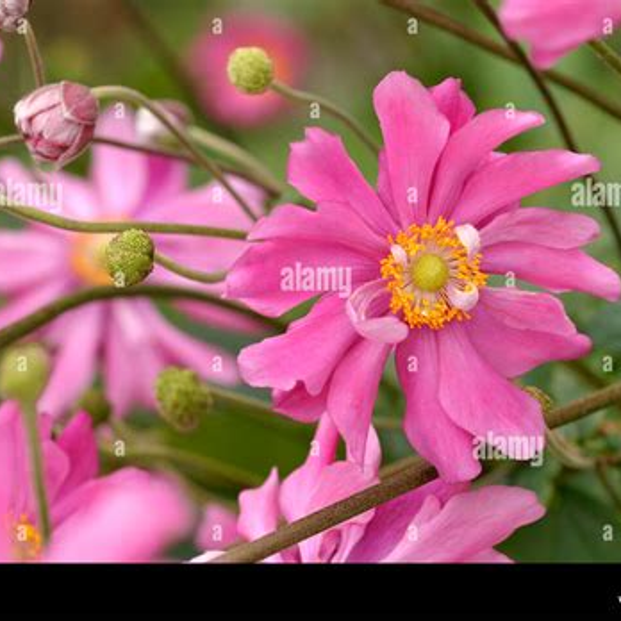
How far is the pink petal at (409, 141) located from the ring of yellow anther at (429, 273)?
1 inch
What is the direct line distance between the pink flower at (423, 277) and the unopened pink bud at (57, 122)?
3 inches
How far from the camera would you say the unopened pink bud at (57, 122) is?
15 inches
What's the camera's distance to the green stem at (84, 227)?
15 inches
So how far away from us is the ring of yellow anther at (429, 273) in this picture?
15 inches
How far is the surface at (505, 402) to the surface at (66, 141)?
4 inches
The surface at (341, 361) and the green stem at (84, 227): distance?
2 inches
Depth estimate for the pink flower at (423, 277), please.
16 inches
